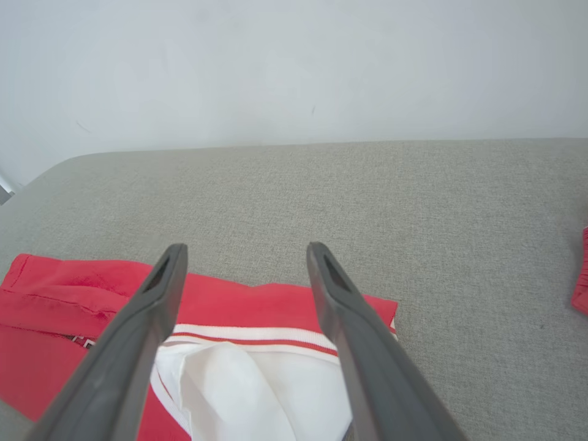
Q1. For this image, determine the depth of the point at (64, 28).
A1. It's about 19.9in away.

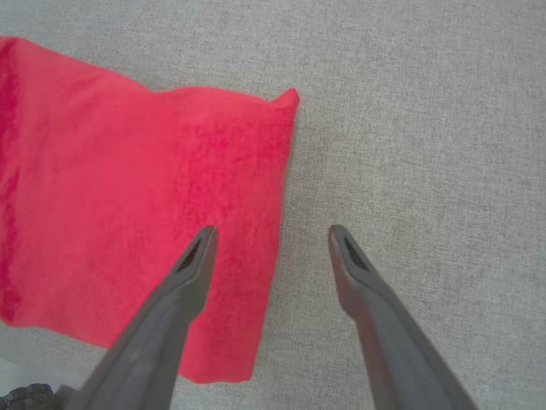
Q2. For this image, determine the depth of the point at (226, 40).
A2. It's about 7.6in away.

